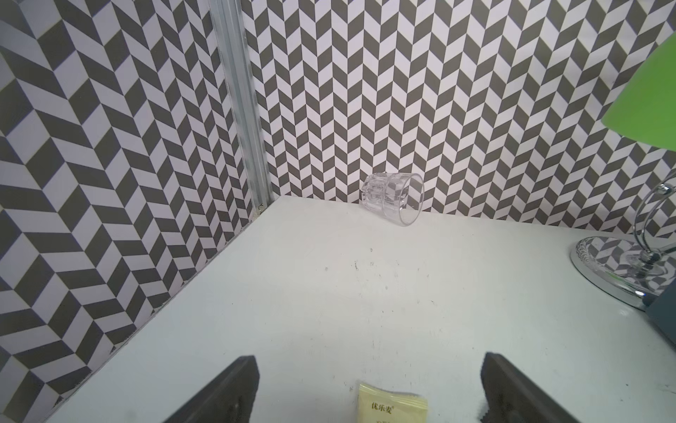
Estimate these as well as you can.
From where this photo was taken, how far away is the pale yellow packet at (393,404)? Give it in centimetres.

19.9

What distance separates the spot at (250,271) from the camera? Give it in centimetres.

34.0

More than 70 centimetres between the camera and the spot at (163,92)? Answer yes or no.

no

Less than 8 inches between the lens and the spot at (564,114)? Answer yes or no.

no

